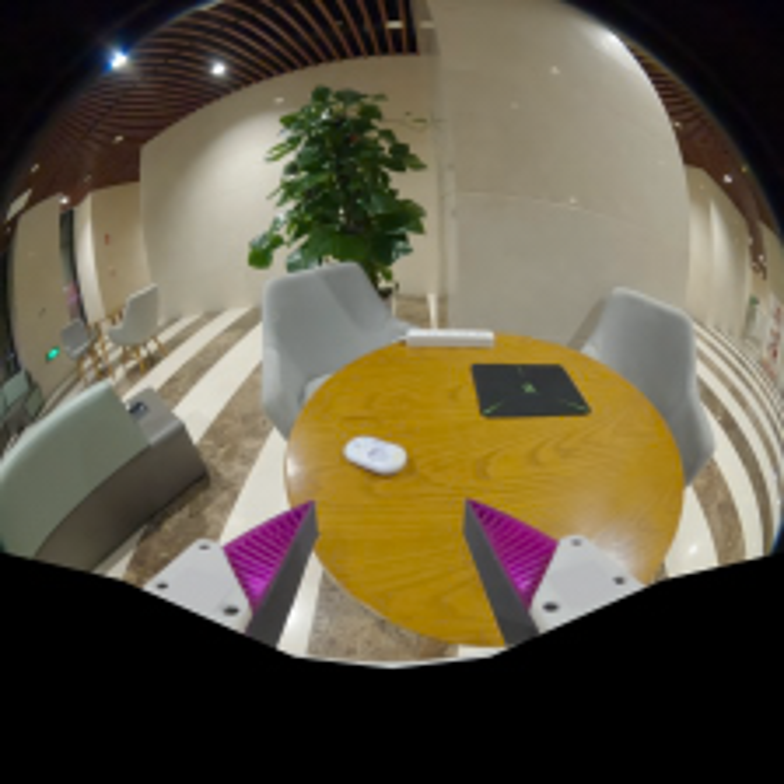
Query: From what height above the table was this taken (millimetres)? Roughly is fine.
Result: 368 millimeters
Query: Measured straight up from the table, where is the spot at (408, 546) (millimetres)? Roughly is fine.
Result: 0 millimeters
